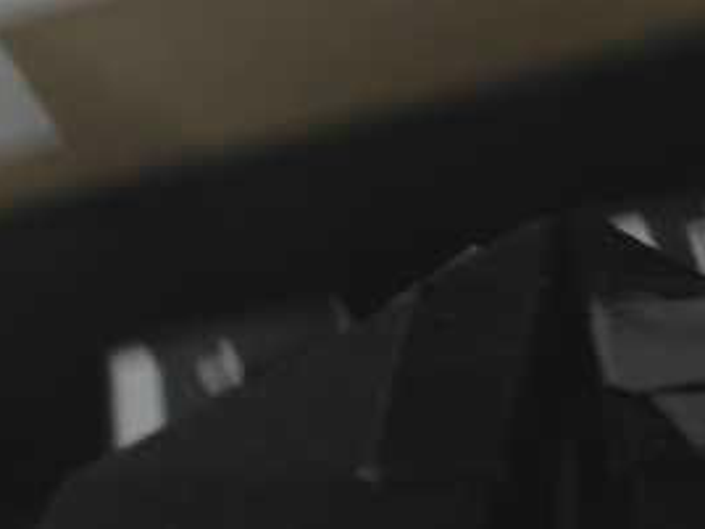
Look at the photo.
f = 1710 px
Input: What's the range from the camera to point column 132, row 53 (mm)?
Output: 402 mm
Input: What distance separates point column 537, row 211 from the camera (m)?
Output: 0.409 m
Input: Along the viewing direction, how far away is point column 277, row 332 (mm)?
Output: 339 mm
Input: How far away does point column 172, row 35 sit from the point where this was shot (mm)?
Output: 398 mm
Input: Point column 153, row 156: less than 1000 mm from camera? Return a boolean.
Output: True
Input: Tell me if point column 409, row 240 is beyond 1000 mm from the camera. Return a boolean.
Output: False
